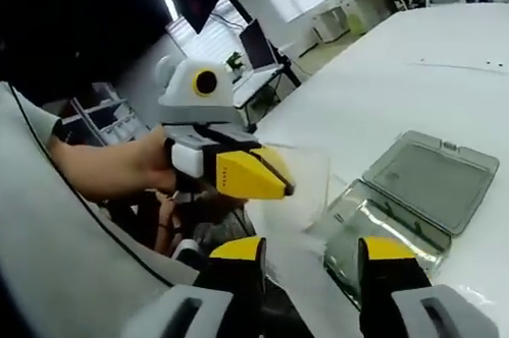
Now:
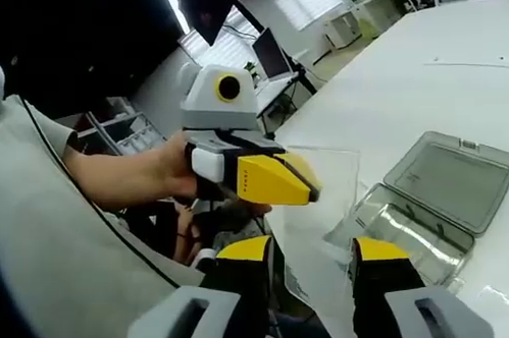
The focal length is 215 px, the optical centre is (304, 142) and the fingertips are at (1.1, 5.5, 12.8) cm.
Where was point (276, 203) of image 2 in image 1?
[253, 198]
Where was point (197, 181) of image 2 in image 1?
[176, 175]
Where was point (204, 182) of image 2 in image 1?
[184, 177]
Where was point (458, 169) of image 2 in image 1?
[438, 169]
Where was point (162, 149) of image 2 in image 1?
[143, 143]
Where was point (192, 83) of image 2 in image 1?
[170, 78]
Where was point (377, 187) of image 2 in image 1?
[357, 183]
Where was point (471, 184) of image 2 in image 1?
[450, 185]
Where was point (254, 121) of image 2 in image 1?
[234, 114]
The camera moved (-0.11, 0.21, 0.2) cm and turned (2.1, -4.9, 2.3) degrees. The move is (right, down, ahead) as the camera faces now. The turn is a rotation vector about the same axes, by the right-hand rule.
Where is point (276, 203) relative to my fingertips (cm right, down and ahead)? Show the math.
In image 1: (253, 198)
Lens distortion: small
With the camera's turn undone = (253, 198) rotated by (-2.1, 4.9, -2.3) degrees = (274, 207)
Shift in y = 207 − 203 = 4 px, too small to triangulate
Depth by eye ≈ 11.7 cm
Right of the camera ≈ -1.6 cm
Down from the camera ≈ 3.5 cm
From the fingertips = (right, down, depth) − fingertips = (-1.6, 3.5, 11.7) − (1.1, 5.5, 12.8) = (-2.7, -2.0, -1.1) cm
Is that point where the fingertips would close? no
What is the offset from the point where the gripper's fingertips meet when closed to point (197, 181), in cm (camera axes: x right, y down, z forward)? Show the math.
In image 1: (176, 175)
Lens distortion: too large to triangulate
Depth by eye ≈ 21.9 cm
Right of the camera ≈ -12.2 cm
Down from the camera ≈ 4.5 cm
From the fingertips = (right, down, depth) − fingertips = (-12.2, 4.5, 21.9) − (1.1, 5.5, 12.8) = (-13.3, -1.0, 9.1) cm
Is that point where the fingertips would close? no
